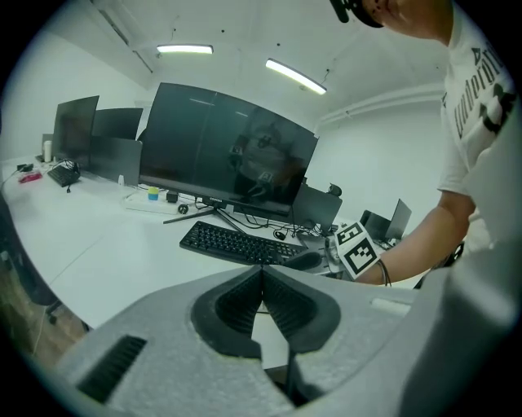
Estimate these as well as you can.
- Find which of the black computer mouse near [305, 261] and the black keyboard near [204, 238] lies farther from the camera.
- The black keyboard.
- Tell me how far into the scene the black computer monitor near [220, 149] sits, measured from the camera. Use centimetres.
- 37.8 cm.
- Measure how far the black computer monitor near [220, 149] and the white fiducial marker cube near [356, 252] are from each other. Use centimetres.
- 44.9 cm.
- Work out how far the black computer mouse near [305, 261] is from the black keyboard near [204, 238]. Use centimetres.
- 29.3 cm.
